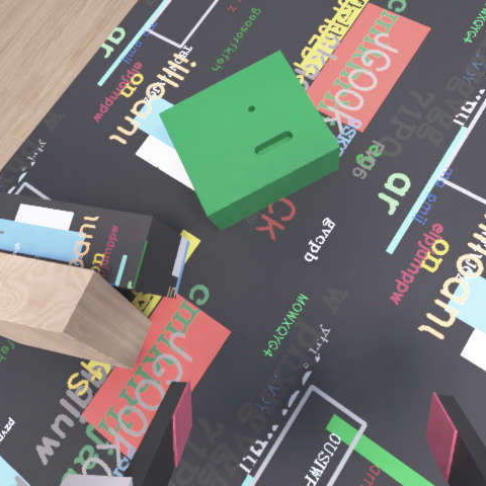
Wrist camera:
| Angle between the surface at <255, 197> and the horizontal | 90° |
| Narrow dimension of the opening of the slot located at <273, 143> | 7 millimeters |
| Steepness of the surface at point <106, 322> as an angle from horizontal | 90° |
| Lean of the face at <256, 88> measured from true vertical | 90° |
